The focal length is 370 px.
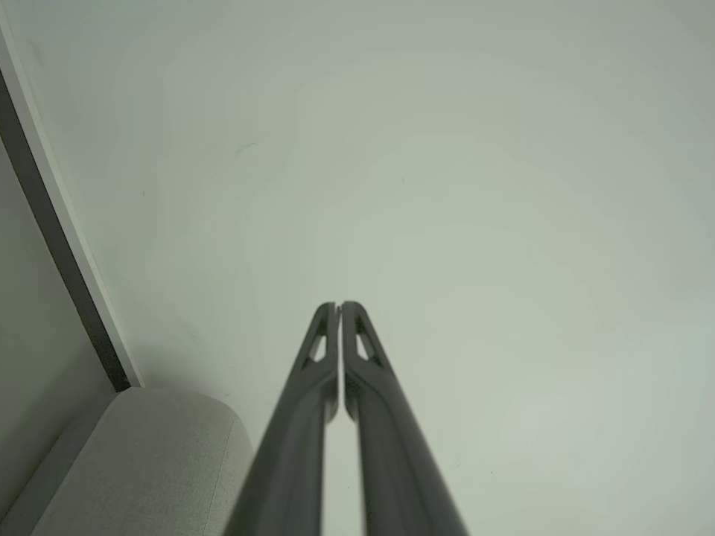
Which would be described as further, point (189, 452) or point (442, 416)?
point (442, 416)

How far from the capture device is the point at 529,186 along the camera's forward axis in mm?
608

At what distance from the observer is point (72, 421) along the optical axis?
1.926ft

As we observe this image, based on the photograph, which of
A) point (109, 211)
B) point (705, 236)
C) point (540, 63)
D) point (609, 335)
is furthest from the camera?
point (609, 335)

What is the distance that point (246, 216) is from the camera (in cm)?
60.2

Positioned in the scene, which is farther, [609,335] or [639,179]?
[609,335]

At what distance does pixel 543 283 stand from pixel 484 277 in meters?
0.114

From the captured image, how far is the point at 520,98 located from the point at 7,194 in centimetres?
78.7

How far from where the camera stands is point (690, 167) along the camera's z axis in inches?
23.67

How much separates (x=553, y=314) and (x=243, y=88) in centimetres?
68.6

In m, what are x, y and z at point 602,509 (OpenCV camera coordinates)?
(0.778, 0.768, 1.140)

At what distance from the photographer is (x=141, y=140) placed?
0.531m

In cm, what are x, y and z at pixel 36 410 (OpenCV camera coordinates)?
(-55.2, 24.5, 55.8)

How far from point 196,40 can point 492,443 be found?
1062mm

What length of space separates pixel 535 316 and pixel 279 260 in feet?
1.681

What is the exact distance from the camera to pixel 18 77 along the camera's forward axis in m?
0.465

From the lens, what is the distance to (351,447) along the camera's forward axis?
886 mm

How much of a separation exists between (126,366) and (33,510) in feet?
1.064

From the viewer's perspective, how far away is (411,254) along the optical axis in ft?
2.167

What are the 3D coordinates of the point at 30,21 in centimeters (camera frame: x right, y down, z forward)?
(-43.5, -33.1, 44.4)

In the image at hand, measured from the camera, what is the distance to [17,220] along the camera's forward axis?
53.6cm

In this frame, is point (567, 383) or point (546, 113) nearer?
point (546, 113)

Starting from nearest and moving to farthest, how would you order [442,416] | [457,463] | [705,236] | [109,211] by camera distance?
[109,211]
[705,236]
[442,416]
[457,463]
